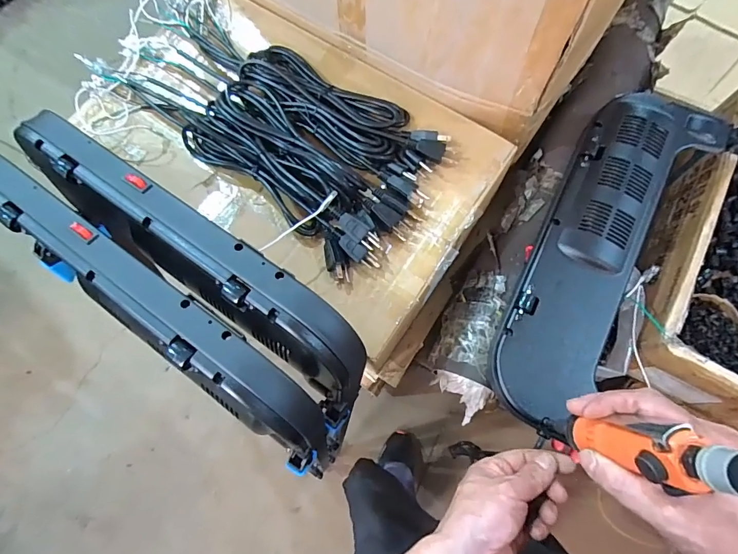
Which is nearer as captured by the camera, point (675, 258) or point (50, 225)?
point (50, 225)

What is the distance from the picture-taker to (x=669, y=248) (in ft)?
2.06

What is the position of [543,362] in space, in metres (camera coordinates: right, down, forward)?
(0.205, 0.100, 0.482)

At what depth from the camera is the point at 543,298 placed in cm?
49.9

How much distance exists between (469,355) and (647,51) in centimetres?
59.1

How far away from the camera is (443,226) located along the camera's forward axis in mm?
513

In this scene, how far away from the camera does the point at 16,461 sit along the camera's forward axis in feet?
4.14

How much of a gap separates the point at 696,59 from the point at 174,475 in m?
2.37

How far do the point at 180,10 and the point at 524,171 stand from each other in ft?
1.85

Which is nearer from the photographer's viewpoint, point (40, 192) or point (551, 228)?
point (40, 192)

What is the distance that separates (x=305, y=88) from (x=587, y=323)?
1.531ft

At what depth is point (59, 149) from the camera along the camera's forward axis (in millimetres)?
429

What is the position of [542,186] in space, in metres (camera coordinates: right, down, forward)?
(0.251, -0.130, 0.592)

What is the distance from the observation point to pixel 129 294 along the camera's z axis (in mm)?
371

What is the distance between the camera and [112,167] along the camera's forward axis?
416mm

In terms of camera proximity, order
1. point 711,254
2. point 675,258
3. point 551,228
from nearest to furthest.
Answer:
point 551,228 → point 675,258 → point 711,254

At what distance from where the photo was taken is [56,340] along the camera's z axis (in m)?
1.37

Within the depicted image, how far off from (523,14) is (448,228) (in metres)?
0.23

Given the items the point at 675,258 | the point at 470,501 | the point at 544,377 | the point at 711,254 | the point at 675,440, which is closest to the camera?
the point at 675,440

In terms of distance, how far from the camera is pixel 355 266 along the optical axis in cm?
50.2

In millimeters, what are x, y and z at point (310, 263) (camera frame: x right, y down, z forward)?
(-71, -16, 500)

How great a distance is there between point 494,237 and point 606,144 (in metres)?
0.19

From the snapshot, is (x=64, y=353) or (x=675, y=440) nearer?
(x=675, y=440)
